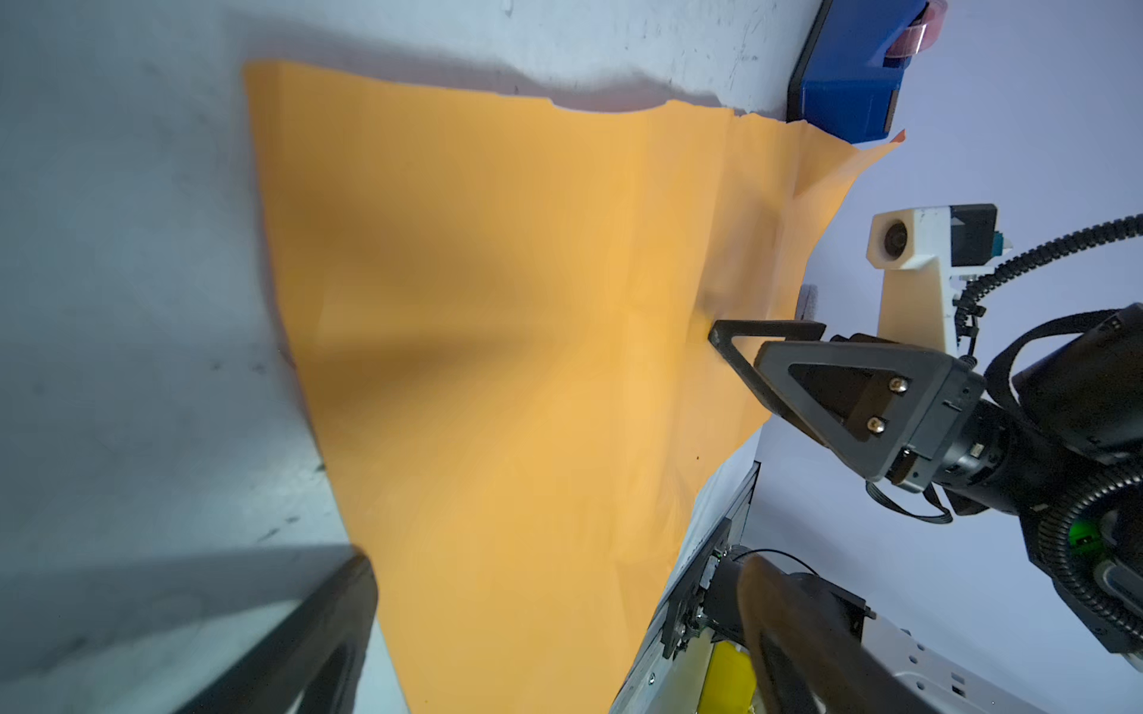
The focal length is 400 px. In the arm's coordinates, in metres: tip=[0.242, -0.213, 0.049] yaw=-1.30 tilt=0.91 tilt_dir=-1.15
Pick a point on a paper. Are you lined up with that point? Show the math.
Paper: at (514, 249)
Spot straight below the gripper: (456, 514)
Offset right in the image: about 0.022 m
Offset up in the image: about 0.068 m
Image right, in the arm's axes = (cos(yaw), sin(yaw)) = (cos(-1.30), sin(-1.30)) = (0.267, -0.964)
Image up, in the arm's axes = (-sin(yaw), cos(yaw)) = (0.964, 0.267)
Move = offset right * image right + offset up * image up = 0.022 * (0.267, -0.964) + 0.068 * (0.964, 0.267) = (0.071, -0.003) m
Goal = tip + move = (0.242, -0.213) + (0.071, -0.003) = (0.313, -0.216) m
Length of the move = sqrt(0.071^2 + (-0.003)^2) = 0.071 m
Lined up (within 0.02 m)? 0.071 >= 0.02, so no
